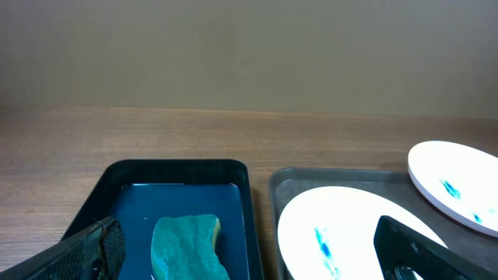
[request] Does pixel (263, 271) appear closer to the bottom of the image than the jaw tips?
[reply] Yes.
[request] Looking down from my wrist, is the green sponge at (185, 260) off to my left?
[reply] Yes
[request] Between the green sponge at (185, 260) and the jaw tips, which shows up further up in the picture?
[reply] The jaw tips are further up in the picture.
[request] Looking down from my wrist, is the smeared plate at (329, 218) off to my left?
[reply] No
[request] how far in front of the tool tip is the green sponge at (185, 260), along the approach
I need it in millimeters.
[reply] 88 mm along the approach axis.
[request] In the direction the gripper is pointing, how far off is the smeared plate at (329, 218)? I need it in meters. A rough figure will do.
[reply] 0.18 m from the fingertips.
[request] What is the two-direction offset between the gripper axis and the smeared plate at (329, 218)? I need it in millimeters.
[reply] Shift 103 mm right and 161 mm down.
